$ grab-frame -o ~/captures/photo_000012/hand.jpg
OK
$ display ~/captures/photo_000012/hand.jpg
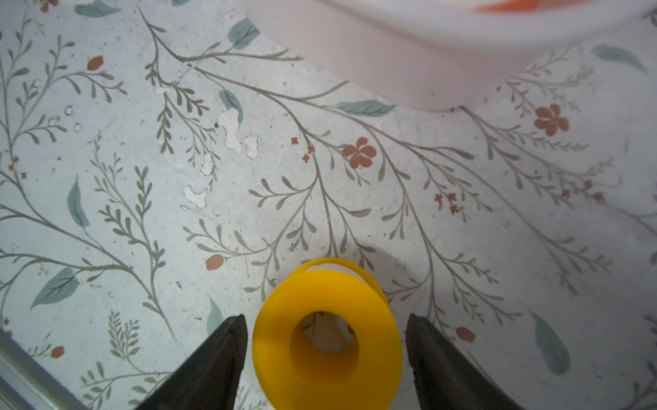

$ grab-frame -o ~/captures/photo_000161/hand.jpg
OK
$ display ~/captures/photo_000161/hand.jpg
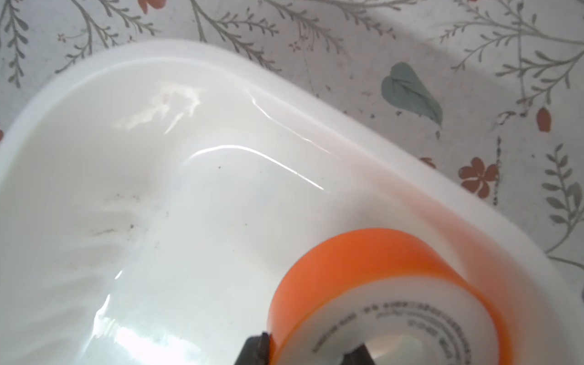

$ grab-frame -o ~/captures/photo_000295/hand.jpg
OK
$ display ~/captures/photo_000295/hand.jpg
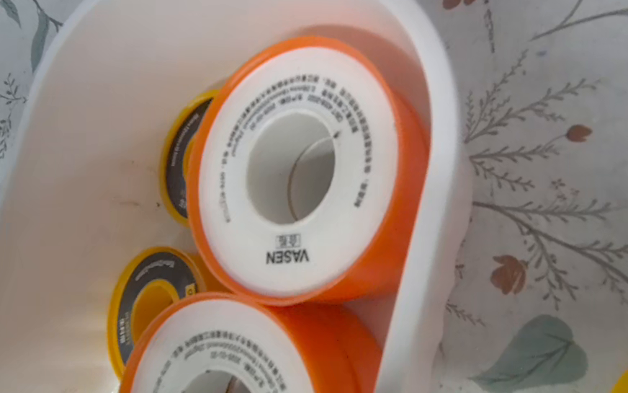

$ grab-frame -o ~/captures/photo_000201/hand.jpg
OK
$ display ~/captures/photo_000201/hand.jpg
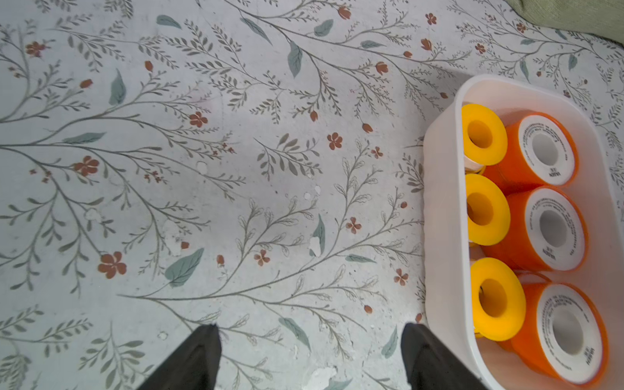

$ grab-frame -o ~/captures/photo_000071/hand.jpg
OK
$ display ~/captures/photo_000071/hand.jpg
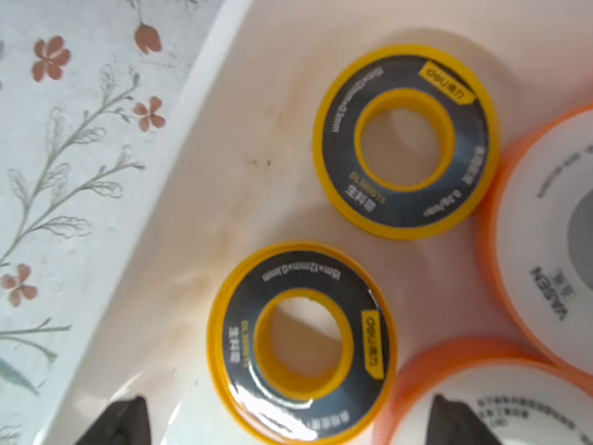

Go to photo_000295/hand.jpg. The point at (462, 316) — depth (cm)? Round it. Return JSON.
{"result_cm": 16}
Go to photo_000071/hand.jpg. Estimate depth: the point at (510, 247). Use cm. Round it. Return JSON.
{"result_cm": 13}
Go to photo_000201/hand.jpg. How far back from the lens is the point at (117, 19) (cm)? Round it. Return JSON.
{"result_cm": 24}
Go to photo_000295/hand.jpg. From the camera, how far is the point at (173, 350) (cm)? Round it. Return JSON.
{"result_cm": 15}
